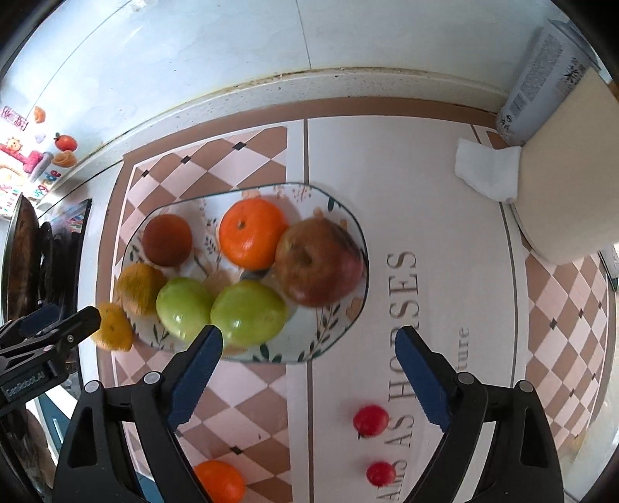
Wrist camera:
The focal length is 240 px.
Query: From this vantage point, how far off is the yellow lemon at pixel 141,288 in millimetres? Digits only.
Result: 188
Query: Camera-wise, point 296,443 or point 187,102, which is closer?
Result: point 296,443
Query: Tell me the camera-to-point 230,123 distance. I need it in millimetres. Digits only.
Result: 277
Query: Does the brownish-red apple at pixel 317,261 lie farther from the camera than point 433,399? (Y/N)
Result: Y.
